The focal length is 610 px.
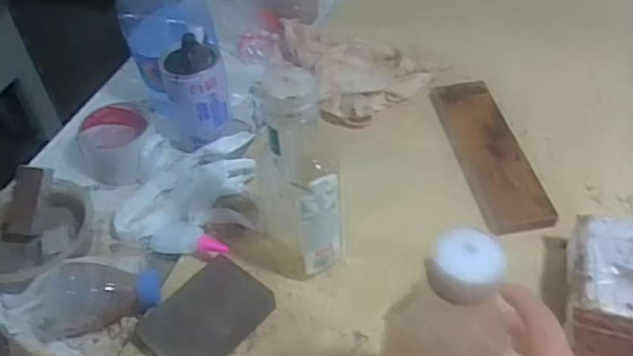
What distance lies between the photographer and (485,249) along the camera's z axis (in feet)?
1.051

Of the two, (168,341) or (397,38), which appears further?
(397,38)

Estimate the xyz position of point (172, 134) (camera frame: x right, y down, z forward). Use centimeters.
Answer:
(-16.5, -5.0, 70.2)

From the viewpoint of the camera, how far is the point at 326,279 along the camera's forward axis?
0.563 meters

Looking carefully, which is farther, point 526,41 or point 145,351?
point 526,41

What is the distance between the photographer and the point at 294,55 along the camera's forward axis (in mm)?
800

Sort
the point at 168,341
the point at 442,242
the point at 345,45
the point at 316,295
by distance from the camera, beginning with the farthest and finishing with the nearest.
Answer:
the point at 345,45 → the point at 316,295 → the point at 168,341 → the point at 442,242

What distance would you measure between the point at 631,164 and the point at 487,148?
14.9 cm

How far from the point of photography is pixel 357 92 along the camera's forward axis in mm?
728

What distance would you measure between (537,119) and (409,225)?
22.4 centimetres

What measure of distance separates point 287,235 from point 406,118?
9.55 inches

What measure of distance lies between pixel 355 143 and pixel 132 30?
0.277 metres

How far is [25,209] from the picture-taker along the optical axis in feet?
2.048

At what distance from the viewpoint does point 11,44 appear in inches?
66.35

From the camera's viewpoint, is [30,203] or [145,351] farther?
[30,203]

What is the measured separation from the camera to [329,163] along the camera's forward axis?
497 mm

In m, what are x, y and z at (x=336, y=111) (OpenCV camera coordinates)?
(0.023, -0.076, 0.702)

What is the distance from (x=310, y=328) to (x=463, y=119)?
0.303 metres

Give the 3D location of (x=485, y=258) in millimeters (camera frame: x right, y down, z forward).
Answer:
(88, 42, 319)

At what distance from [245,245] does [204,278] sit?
83 mm

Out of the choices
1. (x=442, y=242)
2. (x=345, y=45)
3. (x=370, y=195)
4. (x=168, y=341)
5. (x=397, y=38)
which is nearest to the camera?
(x=442, y=242)

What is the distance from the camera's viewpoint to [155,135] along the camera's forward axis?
0.690 meters

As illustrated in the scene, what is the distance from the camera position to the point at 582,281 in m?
0.491
